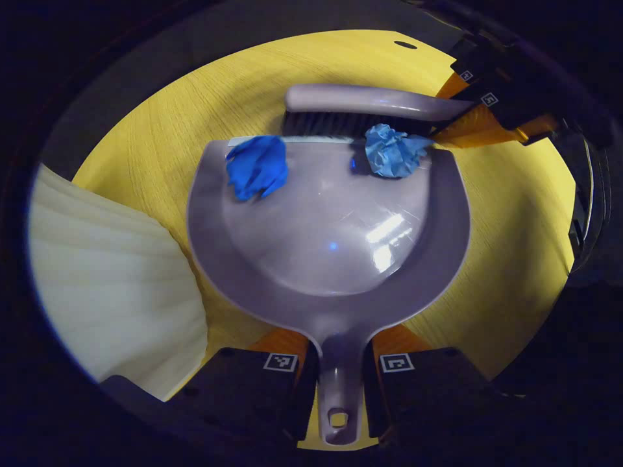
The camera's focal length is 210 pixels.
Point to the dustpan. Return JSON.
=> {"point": [326, 240]}
